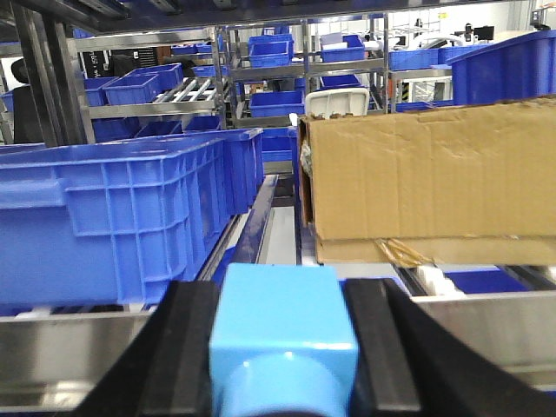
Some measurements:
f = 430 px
What's the z-distance of the cardboard box seen at column 426, row 183 from the camera? Reply in plain English. The camera depth at the cardboard box seen at column 426, row 183 is 20.2 in.
What's the z-distance of pixel column 103, row 261 from the camera? Reply in plain English. The camera depth at pixel column 103, row 261 is 17.9 in.
What's the z-distance of the ribbed blue crate seen at column 131, row 208 from the camera? Reply in plain English. The camera depth at the ribbed blue crate seen at column 131, row 208 is 17.2 in.
What's the z-distance of pixel column 89, row 325 from the camera? Reply in plain English. The camera depth at pixel column 89, row 325 is 15.6 in.
